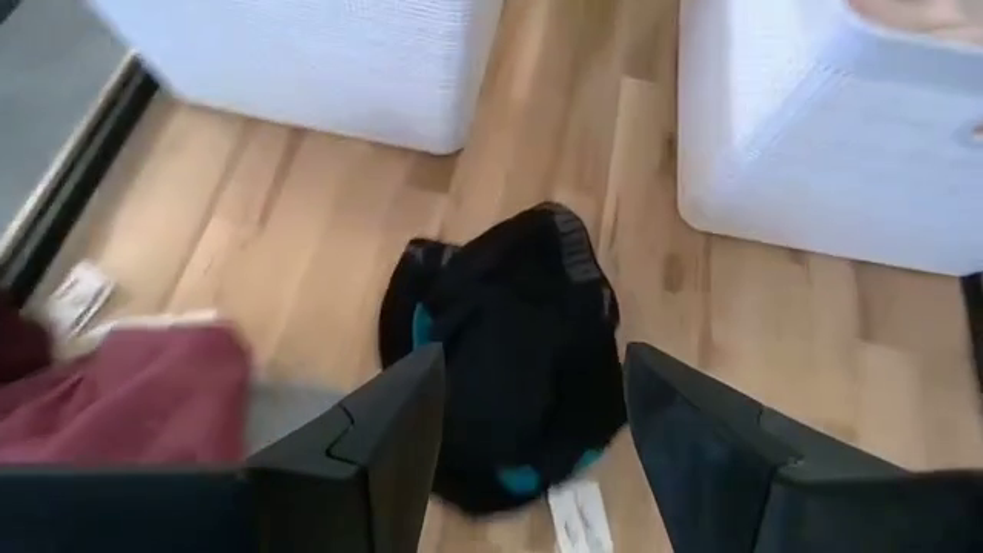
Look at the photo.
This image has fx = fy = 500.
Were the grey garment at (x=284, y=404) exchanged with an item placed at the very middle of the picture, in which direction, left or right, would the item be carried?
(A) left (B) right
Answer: A
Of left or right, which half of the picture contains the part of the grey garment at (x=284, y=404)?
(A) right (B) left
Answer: B
